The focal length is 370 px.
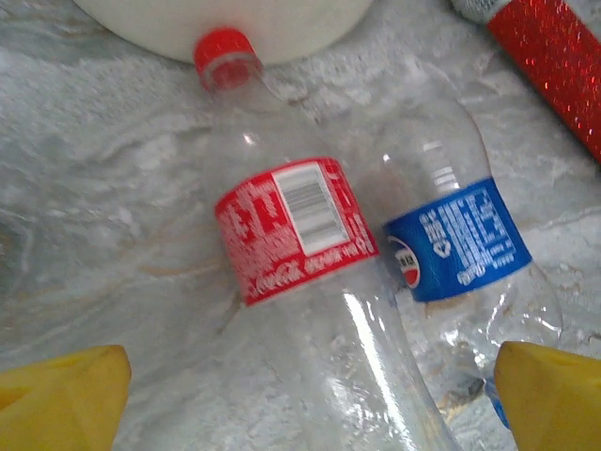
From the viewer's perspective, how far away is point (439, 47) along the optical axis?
0.25 m

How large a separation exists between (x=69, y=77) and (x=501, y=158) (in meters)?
0.26

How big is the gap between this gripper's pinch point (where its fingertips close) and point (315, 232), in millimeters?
55

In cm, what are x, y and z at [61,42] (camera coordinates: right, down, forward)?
(-13.2, -9.9, 19.8)

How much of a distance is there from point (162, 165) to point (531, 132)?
237mm

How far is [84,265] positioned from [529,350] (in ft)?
0.59

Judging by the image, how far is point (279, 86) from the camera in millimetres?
218

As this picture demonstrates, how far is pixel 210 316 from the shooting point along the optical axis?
18.0cm

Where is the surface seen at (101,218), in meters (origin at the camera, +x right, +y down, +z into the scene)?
(-0.100, -0.004, 0.181)

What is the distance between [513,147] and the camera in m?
0.24

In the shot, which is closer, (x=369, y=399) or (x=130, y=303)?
(x=369, y=399)

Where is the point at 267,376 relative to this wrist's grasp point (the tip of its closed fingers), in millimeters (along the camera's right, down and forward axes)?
(-20, 38, 85)

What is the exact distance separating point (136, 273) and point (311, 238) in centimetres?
9.6

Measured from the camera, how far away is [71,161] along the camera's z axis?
0.18 m

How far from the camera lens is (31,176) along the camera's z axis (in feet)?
0.59

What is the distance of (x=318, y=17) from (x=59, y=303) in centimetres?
19.0

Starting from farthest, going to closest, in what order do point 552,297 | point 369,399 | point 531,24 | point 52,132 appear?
point 531,24, point 52,132, point 552,297, point 369,399

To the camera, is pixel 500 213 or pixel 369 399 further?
pixel 500 213

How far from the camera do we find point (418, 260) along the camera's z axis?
0.542 feet

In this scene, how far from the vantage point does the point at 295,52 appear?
0.21 meters

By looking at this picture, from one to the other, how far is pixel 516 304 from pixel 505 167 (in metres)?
0.12

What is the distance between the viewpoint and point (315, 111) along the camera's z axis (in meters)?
0.22

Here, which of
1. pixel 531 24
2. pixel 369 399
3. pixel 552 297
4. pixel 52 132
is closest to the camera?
pixel 369 399

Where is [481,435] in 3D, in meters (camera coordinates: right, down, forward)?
(0.093, 0.110, 0.192)

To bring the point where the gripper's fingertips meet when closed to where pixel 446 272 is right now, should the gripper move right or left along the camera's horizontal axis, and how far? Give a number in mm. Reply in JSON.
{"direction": "right", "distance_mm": 59}

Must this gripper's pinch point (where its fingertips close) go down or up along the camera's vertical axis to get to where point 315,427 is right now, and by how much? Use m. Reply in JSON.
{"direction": "down", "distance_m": 0.062}
